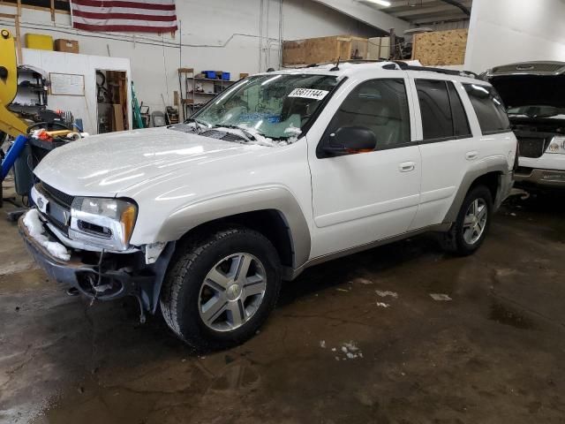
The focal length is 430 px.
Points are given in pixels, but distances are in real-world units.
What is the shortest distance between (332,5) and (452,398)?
1347cm

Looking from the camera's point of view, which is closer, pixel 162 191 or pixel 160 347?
pixel 162 191

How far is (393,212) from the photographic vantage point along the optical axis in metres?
3.15

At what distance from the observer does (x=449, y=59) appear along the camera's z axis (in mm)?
9117

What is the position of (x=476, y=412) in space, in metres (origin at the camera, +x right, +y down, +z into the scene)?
(0.96, 1.00, 2.12)

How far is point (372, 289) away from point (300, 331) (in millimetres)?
922

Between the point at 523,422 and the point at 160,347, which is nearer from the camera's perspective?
the point at 523,422

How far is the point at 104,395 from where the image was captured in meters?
2.15

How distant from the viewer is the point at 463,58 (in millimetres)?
8875

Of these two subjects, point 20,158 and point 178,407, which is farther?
point 20,158

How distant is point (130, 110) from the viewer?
32.6ft

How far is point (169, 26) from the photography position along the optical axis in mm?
11203

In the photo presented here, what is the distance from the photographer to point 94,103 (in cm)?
934

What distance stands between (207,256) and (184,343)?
67 centimetres

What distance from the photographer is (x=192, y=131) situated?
124 inches

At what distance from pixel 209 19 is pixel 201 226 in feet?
37.5

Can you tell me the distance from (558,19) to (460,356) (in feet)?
42.8

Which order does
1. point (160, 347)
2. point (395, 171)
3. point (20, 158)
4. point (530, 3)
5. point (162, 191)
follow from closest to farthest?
point (162, 191), point (160, 347), point (395, 171), point (20, 158), point (530, 3)

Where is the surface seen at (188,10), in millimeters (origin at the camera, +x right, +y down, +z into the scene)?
(-2565, -5503, 11672)

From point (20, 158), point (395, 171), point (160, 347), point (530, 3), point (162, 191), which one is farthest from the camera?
point (530, 3)

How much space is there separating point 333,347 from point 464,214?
2.05m

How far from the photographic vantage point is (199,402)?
212cm

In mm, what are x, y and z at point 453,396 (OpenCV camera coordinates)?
(890, 959, 2230)
